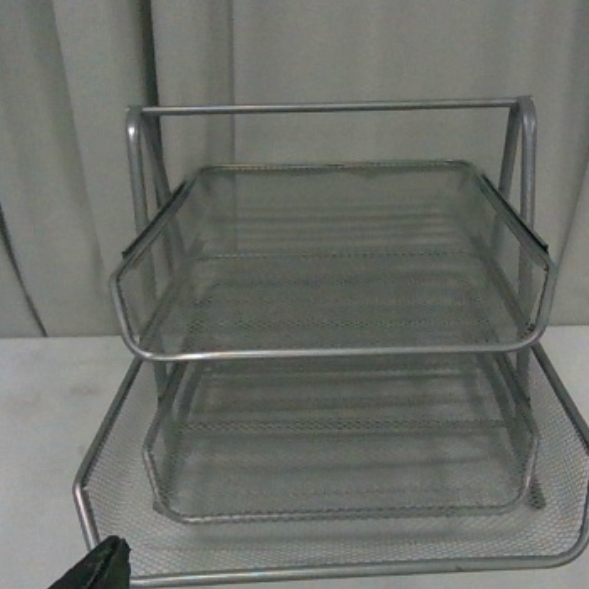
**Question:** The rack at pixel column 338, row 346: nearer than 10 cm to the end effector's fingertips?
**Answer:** nope

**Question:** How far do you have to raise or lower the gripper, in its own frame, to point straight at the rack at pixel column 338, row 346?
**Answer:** down: 10.3 cm

